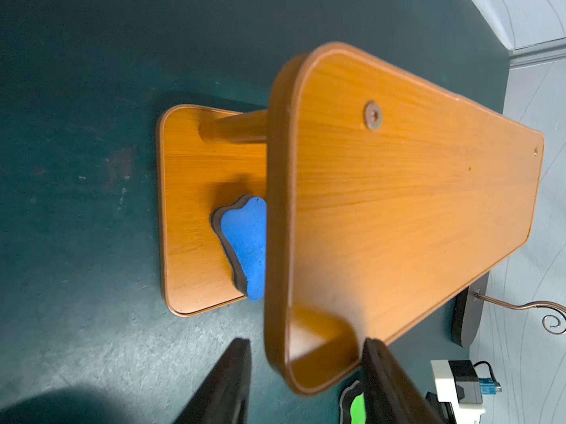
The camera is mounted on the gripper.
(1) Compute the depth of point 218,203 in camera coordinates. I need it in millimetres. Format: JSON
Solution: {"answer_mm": 197}
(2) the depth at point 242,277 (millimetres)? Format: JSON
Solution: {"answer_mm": 198}
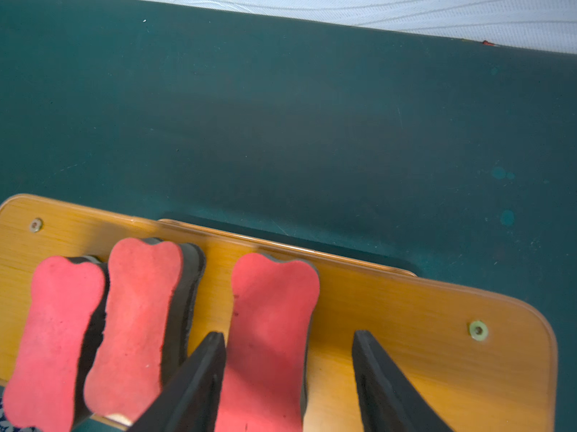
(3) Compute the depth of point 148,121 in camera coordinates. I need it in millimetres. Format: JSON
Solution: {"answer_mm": 307}
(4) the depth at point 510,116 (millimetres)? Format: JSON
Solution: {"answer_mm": 273}
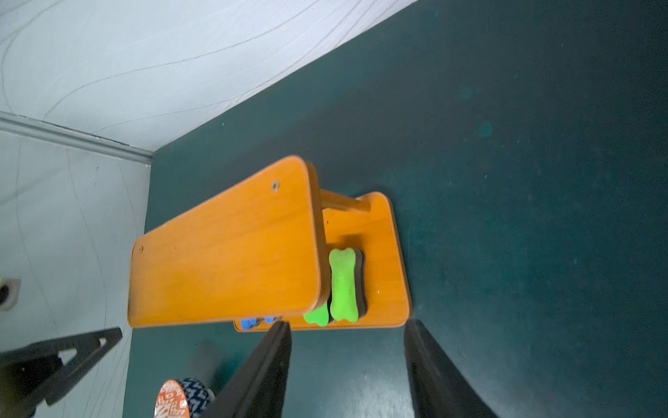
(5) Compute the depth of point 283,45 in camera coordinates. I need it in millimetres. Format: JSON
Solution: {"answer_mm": 378}
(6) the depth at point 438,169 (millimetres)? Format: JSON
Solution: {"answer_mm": 251}
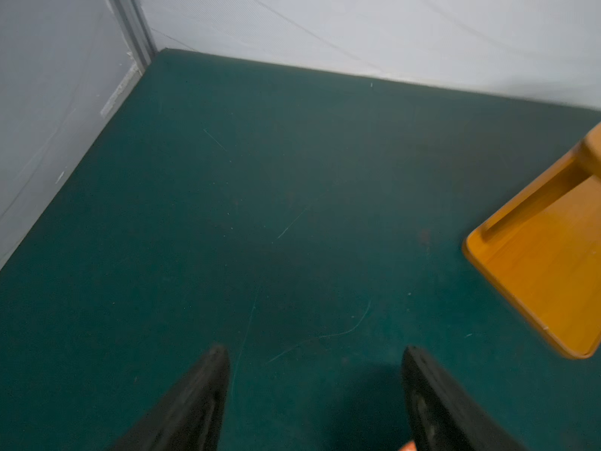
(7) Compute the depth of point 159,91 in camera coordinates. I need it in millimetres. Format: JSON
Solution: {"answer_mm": 375}
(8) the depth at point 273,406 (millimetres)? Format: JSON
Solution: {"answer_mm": 197}
